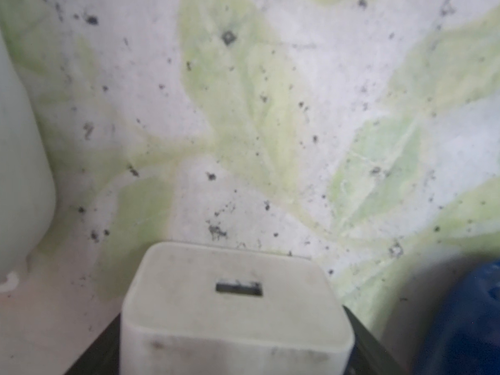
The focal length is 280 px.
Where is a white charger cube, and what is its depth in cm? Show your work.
Position in the image: (236, 343)
Edge pixels: (121, 332), (353, 338)
Size in pixels = √((353 − 121)² + (338 − 332)²) = 232 px
Real size ≈ 5.4 cm
Depth = focal length × real size ÷ size in pixels = 280 × 5.4 ÷ 232 = 6.5 cm
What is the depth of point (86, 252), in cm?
9.2
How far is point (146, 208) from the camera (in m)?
0.088
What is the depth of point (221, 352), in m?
0.062
